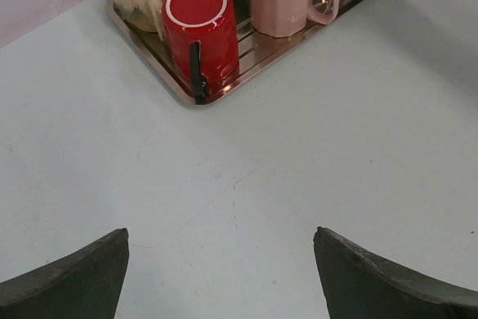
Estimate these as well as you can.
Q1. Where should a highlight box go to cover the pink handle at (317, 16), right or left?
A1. Right

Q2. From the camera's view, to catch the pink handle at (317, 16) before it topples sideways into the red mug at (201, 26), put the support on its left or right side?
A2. Left

